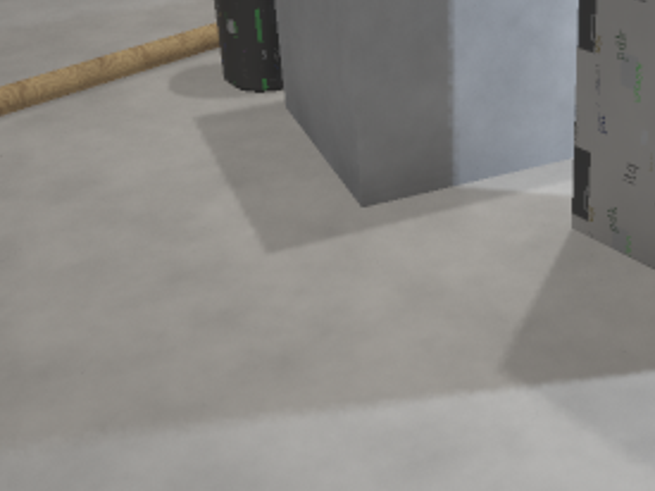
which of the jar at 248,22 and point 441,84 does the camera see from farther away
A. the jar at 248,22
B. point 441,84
A.
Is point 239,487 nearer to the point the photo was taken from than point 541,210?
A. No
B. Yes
B.
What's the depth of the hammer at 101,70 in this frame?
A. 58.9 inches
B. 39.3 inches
B.
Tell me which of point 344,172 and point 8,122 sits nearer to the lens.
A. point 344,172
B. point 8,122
A.
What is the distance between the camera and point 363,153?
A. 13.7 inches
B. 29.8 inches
B.
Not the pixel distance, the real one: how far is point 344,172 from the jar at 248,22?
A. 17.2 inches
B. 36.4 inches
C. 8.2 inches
C.
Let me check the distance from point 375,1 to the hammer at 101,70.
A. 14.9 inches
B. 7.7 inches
A.
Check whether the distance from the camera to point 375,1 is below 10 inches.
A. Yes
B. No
B.
